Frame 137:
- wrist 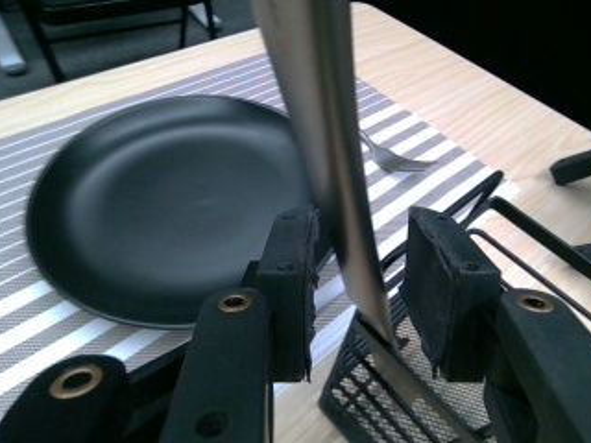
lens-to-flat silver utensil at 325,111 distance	5.8cm
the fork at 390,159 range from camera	34.6cm
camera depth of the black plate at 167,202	29.9cm
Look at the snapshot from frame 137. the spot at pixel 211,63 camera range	43.1cm
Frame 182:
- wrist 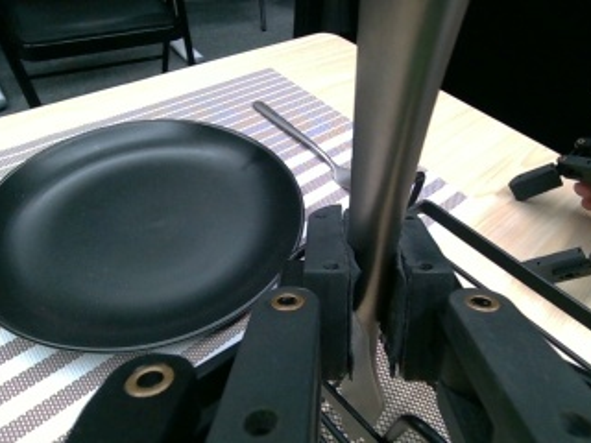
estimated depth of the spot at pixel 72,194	30.9cm
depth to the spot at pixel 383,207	7.4cm
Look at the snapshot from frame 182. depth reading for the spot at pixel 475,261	29.7cm
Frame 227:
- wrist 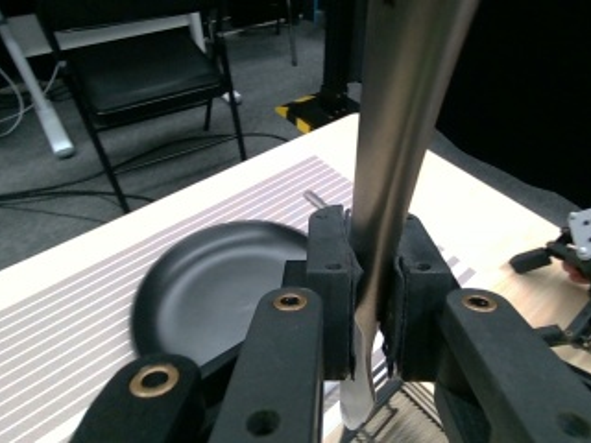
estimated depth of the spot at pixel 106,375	37.3cm
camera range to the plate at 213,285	42.8cm
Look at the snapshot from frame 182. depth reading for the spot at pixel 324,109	42.9cm
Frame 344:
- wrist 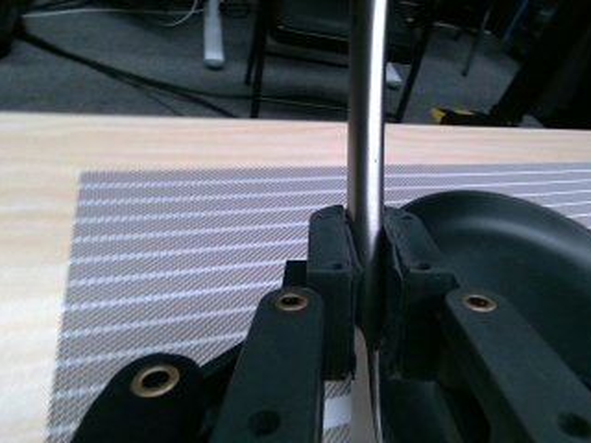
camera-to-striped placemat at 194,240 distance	22.1cm
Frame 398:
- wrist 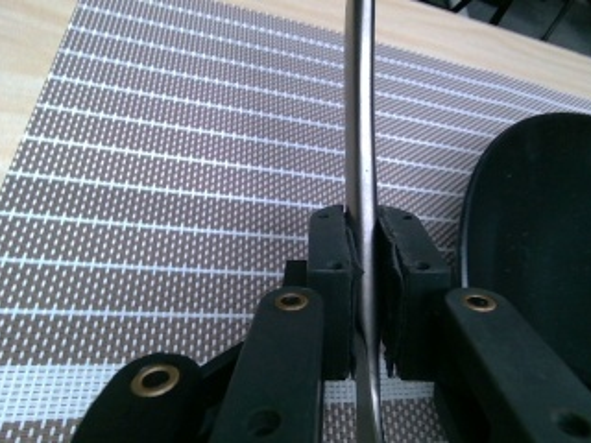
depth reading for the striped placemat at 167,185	12.5cm
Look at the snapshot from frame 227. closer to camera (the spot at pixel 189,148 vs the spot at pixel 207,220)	The spot at pixel 207,220
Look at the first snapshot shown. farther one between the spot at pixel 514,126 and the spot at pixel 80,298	The spot at pixel 514,126
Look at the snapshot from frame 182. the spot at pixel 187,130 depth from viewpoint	34.5cm
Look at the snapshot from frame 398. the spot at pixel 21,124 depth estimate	12.3cm
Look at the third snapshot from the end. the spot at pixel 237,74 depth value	206.9cm
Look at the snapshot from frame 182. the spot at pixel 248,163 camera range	33.2cm
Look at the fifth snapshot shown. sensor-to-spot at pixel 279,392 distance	5.3cm
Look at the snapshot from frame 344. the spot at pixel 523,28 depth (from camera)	207.2cm
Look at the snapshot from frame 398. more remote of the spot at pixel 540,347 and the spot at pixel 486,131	The spot at pixel 486,131
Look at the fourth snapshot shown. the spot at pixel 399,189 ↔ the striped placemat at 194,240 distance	14.5cm
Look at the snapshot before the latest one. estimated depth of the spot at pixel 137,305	19.1cm
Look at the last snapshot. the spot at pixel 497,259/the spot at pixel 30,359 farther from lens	The spot at pixel 497,259
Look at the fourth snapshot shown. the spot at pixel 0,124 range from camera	25.2cm
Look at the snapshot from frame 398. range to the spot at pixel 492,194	13.4cm
